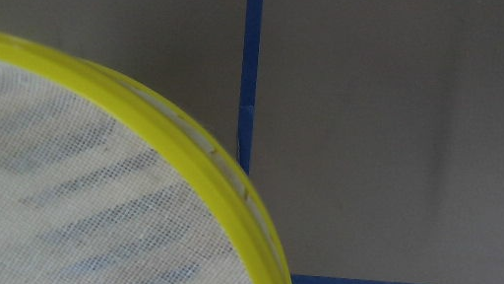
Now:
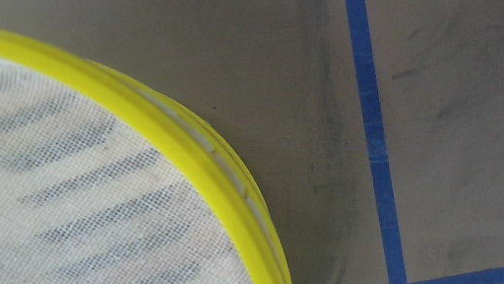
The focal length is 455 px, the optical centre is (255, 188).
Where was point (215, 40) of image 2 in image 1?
out of view
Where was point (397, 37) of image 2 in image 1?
out of view
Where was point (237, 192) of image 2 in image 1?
moved
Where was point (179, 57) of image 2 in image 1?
out of view
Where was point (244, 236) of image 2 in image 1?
moved
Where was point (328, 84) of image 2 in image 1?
out of view
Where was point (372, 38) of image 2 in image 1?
out of view
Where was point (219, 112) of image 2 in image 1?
out of view
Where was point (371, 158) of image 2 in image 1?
out of view
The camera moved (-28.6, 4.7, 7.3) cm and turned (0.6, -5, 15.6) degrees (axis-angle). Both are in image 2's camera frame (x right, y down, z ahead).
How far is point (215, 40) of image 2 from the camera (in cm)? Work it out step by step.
Match in image 1: out of view, so can't triangulate
Depth by eye ~ 23.8 cm
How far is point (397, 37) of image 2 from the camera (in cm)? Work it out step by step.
Match in image 1: out of view, so can't triangulate
Depth by eye ~ 23.6 cm
